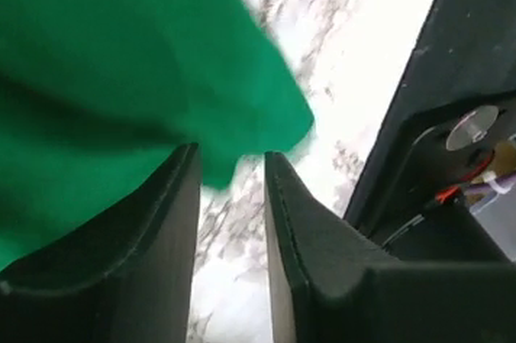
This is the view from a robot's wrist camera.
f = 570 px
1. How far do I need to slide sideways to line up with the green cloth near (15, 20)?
I'd say 0.043 m to the left.
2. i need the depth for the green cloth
0.117 m from the camera.
